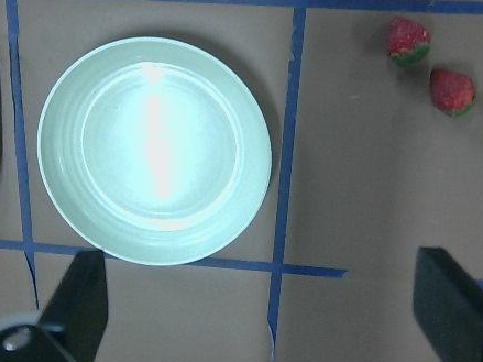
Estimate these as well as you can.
Is the plate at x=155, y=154 within 0.04 m of the gripper's line of approach? (yes/no)

No

How far would the fingers have to move in a straight line to touch the red strawberry at x=409, y=39? Tell me briefly.

Looks like 0.275 m.

Would the hand remain short of the plate following a 0.6 m forward move along its axis? (yes/no)

No

